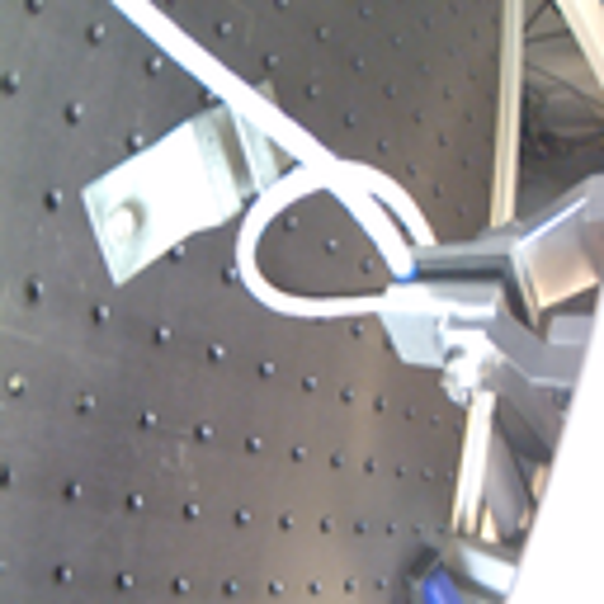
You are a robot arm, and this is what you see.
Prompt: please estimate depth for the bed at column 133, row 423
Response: I don't see a bed.

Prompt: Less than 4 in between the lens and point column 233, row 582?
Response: No

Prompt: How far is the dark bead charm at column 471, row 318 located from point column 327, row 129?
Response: I don't see any dark bead charm in this image.

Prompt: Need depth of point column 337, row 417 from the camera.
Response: About 9.2 in

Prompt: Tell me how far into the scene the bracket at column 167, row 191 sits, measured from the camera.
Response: About 7.0 in

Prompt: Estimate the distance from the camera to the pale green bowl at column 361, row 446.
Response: I can't tell, because I don't see any pale green bowl.

